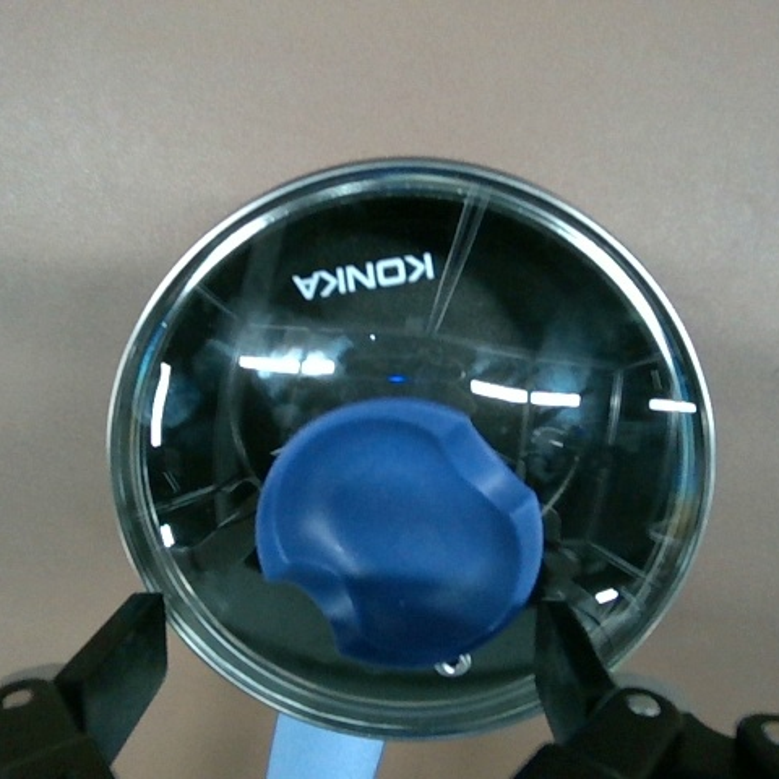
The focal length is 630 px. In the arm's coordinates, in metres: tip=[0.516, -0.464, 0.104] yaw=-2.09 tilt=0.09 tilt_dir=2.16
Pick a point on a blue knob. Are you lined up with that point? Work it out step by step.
Blue knob: at (395, 518)
Going straight down, the gripper lands at: (377, 498)
Error right in the picture: about 0.013 m
Error up in the picture: about 0.041 m (measured in the arm's xy plane; from this camera angle, the point appears below the landing spot)
Picture right, in the arm's axes = (cos(yaw), sin(yaw)) = (cos(-2.09), sin(-2.09)) = (-0.496, -0.868)
Picture up, in the arm's axes = (-sin(yaw), cos(yaw)) = (0.868, -0.496)
Move = error right * picture right + error up * picture up = 0.013 * (-0.496, -0.868) + 0.041 * (0.868, -0.496) = (0.029, -0.032) m
New position = tip + move = (0.516, -0.464) + (0.029, -0.032) = (0.545, -0.496) m
Distance to move = sqrt(0.029^2 + (-0.032)^2) = 0.043 m
Lined up (within 0.02 m)? 0.043 >= 0.02, so no
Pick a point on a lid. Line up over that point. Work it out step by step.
Lid: at (442, 284)
Going straight down, the gripper lands at: (377, 498)
Error right in the picture: about 0.026 m
Error up in the picture: about 0.090 m
Picture right, in the arm's axes = (cos(yaw), sin(yaw)) = (cos(-2.09), sin(-2.09)) = (-0.496, -0.868)
Picture up, in the arm's axes = (-sin(yaw), cos(yaw)) = (0.868, -0.496)
Move = error right * picture right + error up * picture up = 0.026 * (-0.496, -0.868) + 0.090 * (0.868, -0.496) = (0.065, -0.067) m
New position = tip + move = (0.516, -0.464) + (0.065, -0.067) = (0.581, -0.531) m
Distance to move = sqrt(0.065^2 + (-0.067)^2) = 0.093 m
Lined up already (within 0.02 m)? 0.093 >= 0.02, so no
